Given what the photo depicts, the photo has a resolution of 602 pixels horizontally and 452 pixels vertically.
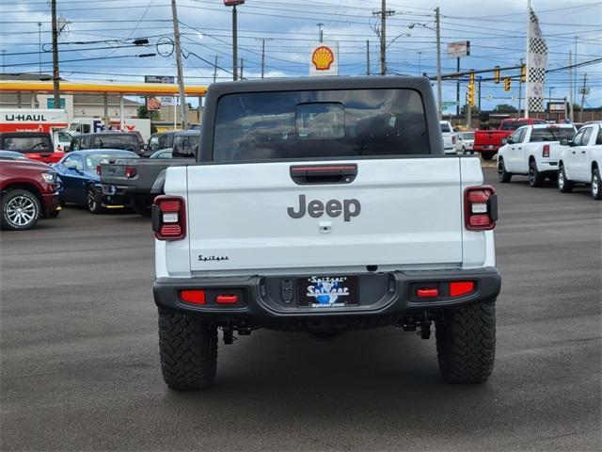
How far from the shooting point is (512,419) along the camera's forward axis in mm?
5172

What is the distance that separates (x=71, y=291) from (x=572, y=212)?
12139 millimetres

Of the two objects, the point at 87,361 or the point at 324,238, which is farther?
the point at 87,361

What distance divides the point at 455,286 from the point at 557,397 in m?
1.13

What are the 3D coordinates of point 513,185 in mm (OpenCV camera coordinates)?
(6689, -1261, 27688)

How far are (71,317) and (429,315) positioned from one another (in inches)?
170

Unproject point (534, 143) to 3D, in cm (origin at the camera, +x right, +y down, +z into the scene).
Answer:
(689, -243, 2588)

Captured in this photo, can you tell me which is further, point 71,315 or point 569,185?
point 569,185

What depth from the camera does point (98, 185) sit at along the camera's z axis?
19.6 metres

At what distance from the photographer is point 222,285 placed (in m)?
5.11

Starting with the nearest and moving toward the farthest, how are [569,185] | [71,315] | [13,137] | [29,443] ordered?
[29,443] < [71,315] < [569,185] < [13,137]

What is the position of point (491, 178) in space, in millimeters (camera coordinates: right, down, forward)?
(6915, -1725, 31875)

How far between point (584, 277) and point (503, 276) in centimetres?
94

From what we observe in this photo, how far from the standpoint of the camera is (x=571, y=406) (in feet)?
17.8

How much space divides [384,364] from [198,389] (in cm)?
145

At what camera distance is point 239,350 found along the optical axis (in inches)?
280

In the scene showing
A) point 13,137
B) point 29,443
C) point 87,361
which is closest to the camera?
point 29,443

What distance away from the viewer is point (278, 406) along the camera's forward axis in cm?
555

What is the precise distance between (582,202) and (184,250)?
1732 cm

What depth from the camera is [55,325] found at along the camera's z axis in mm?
8180

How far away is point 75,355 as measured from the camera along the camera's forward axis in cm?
697

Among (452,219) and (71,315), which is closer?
(452,219)

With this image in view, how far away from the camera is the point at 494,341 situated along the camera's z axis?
5.68 meters
